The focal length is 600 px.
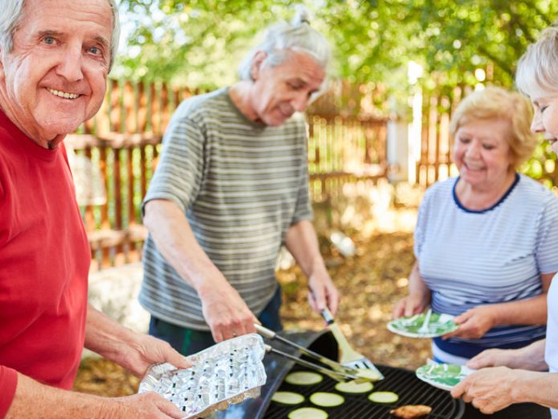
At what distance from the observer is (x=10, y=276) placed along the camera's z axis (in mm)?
1383

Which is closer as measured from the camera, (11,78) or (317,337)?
(11,78)

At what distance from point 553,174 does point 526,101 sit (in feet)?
8.48

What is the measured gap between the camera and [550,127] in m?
1.78

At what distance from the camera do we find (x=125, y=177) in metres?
5.98

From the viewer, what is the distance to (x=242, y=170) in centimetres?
274

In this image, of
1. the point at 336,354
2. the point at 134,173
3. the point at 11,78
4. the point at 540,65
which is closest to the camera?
the point at 11,78

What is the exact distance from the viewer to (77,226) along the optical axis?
172cm

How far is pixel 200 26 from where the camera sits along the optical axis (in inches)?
376

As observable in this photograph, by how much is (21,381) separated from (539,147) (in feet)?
14.0

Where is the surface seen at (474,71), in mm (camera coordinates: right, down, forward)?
(1504, -1062, 4637)

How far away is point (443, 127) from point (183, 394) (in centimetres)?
990

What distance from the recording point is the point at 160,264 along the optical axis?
8.78 ft

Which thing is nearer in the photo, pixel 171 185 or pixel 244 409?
pixel 244 409

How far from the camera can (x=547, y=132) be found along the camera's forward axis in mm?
1820

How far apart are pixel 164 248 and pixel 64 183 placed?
0.68 metres

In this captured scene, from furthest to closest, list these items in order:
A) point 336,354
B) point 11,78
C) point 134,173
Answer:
point 134,173, point 336,354, point 11,78

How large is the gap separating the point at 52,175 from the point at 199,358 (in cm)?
74

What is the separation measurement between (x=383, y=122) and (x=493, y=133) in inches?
325

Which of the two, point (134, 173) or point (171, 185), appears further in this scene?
point (134, 173)

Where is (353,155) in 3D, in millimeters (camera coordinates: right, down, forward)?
(1213, -891, 9848)

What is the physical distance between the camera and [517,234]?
2526 millimetres

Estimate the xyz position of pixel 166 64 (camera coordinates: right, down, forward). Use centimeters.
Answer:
(-181, -231, 957)
